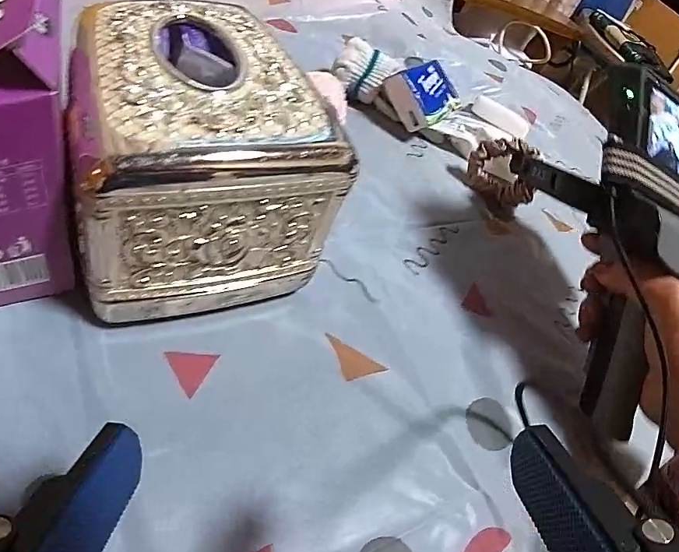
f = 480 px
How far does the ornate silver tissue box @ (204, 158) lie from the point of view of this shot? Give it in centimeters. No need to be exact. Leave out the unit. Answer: 17
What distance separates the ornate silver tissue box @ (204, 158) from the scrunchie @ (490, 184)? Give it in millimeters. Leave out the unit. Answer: 279
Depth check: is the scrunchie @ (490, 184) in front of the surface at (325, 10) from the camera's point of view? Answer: yes
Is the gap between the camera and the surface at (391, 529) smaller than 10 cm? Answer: no
